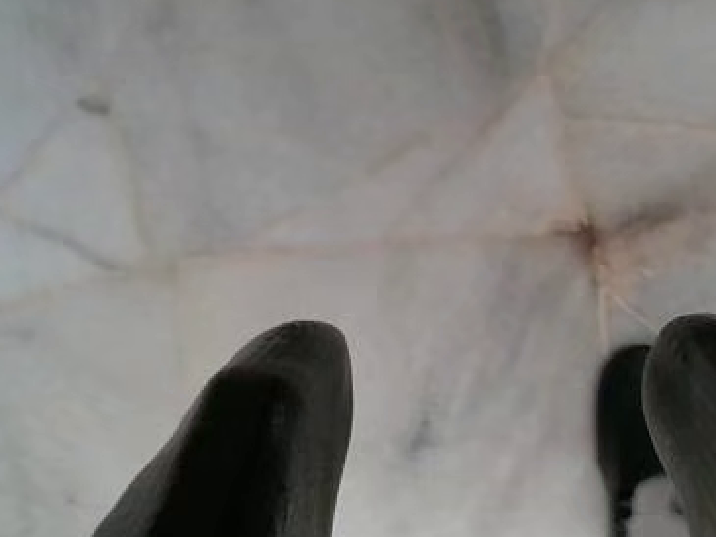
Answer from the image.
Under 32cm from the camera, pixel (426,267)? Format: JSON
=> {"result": false}
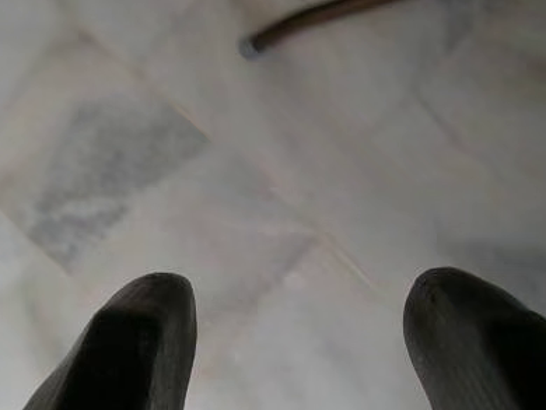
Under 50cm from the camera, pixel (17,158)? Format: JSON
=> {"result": false}
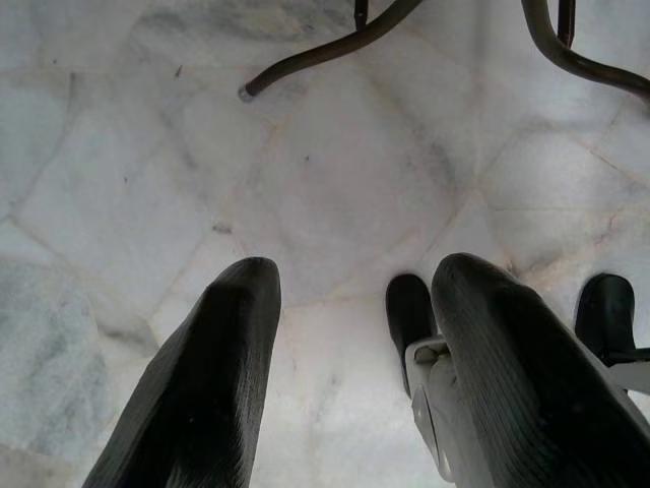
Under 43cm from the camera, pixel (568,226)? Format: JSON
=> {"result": false}
